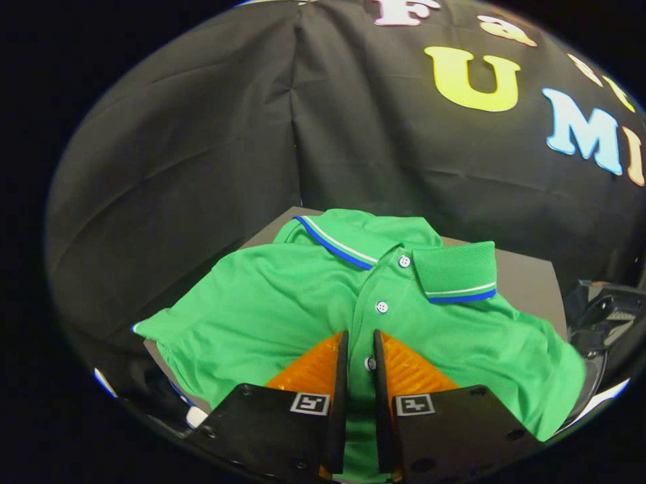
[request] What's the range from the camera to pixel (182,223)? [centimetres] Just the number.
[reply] 48
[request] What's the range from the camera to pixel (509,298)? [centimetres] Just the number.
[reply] 14
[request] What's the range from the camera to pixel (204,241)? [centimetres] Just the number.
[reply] 55
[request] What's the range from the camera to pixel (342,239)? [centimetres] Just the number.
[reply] 21
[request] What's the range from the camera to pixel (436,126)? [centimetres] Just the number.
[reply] 52
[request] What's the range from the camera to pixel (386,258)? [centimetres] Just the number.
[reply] 19
